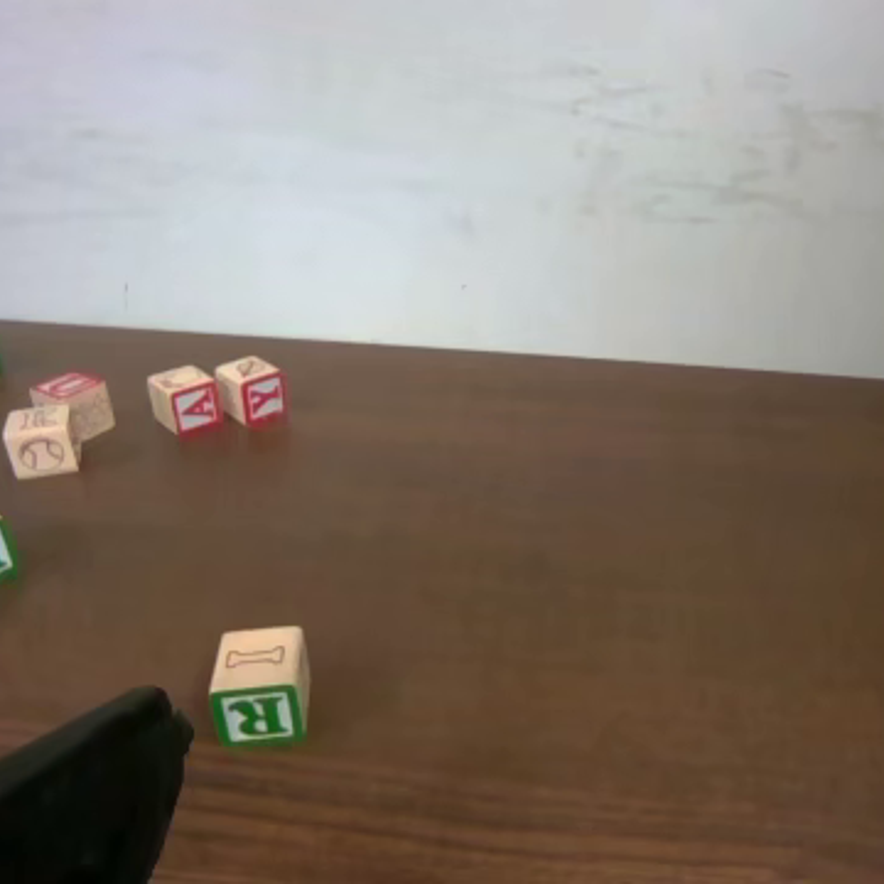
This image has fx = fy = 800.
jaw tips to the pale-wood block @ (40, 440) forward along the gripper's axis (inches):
12.5
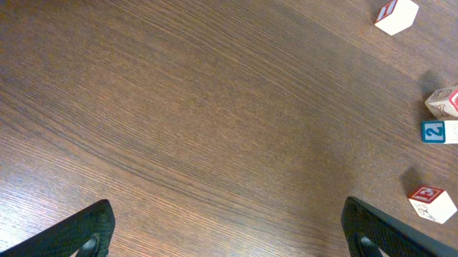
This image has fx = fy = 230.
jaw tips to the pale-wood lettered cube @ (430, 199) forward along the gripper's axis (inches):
6.0
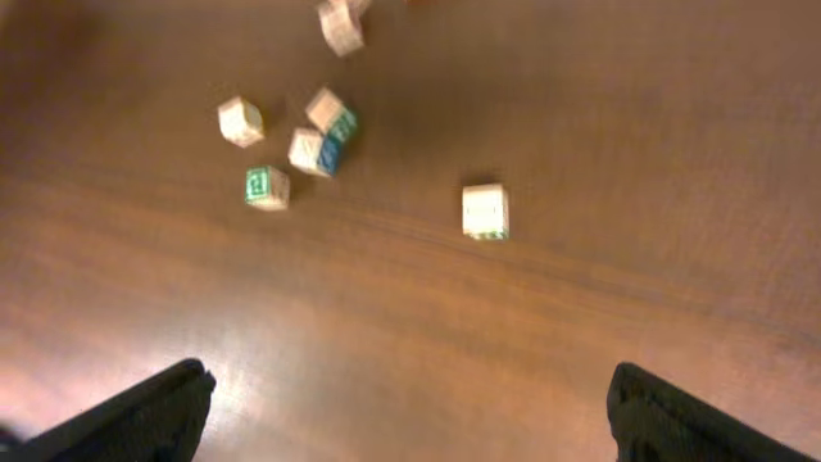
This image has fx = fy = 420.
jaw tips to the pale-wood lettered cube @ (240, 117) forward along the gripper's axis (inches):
14.2
